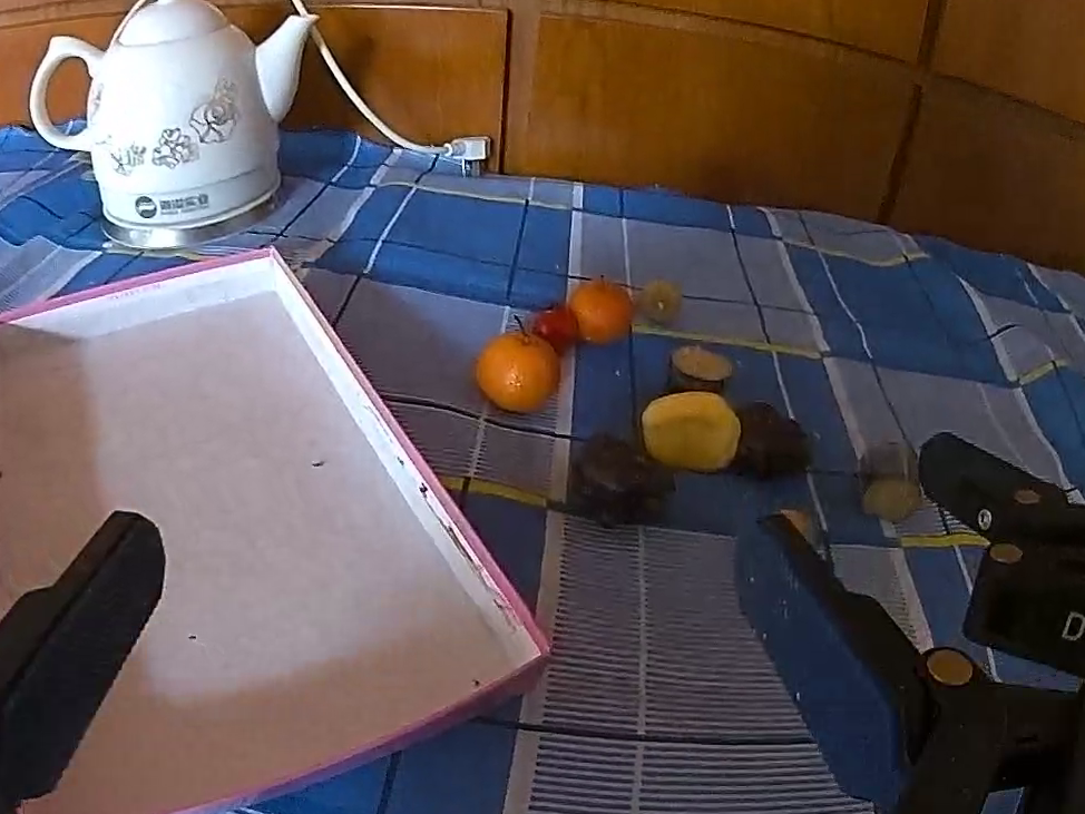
If the arm is centered on the large orange near <517, 365> and needs to be centered on the white electric kettle, does it move right or left in the camera view?
Answer:
Left.
Is the x-value of the large orange near <517, 365> larger than that of the white electric kettle in the image?
Answer:
Yes.
Would someone be mistaken to describe the white electric kettle as bigger than the large orange near <517, 365>?
Answer:
No.
Which half of the picture (right or left) would you mask so that the part of the pink tray near <331, 617> stays visible?
Answer:
Right.
